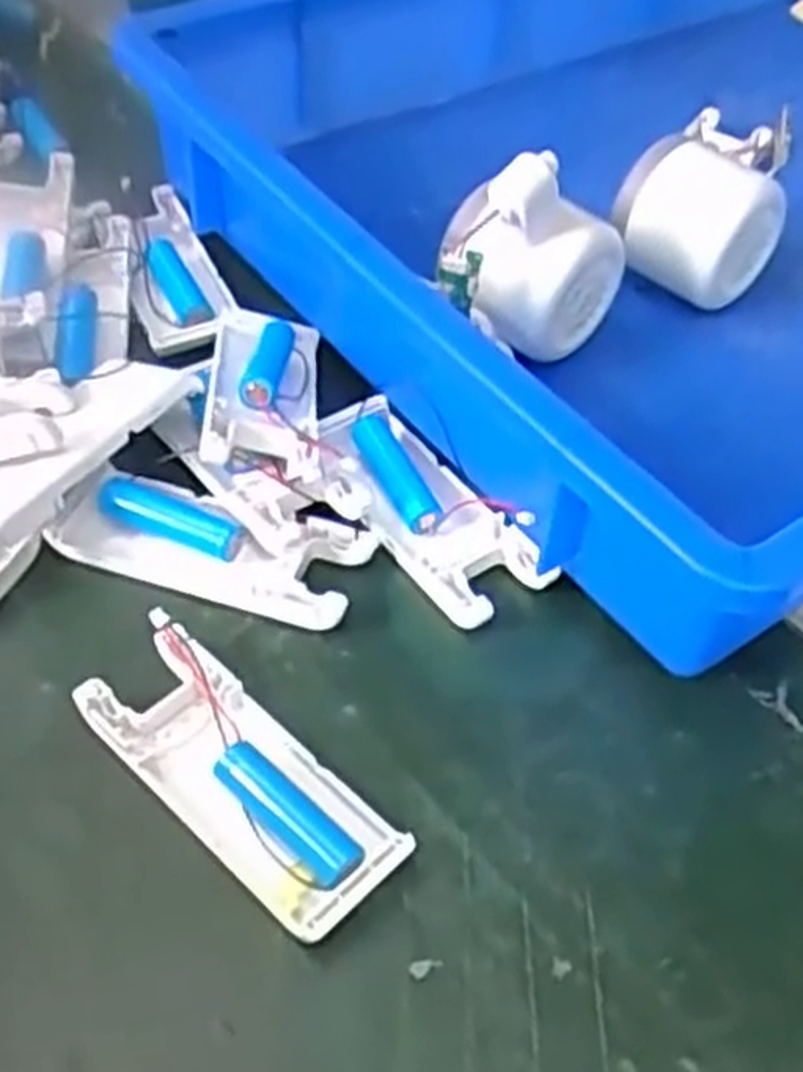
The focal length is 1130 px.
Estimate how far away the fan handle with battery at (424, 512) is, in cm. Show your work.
Opposite edges: (321, 421), (494, 609)
Physical span ~ 9.0 cm
Span in pixels = sqrt((494 - 321)**2 + (609 - 421)**2) = 255 px
Distance = focal length * physical span / span in pixels = 1130 * 9.0 / 255 = 39.9 cm
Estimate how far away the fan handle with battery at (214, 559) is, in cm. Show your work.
Opposite edges: (57, 517), (349, 604)
Physical span ~ 10.2 cm
Span in pixels = sqrt((349 - 57)**2 + (604 - 517)**2) = 305 px
Distance = focal length * physical span / span in pixels = 1130 * 10.2 / 305 = 37.8 cm
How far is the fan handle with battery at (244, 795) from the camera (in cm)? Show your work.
Opposite edges: (91, 678), (342, 920)
Physical span ~ 10.1 cm
Span in pixels = sqrt((342 - 91)**2 + (920 - 678)**2) = 349 px
Distance = focal length * physical span / span in pixels = 1130 * 10.1 / 349 = 32.7 cm
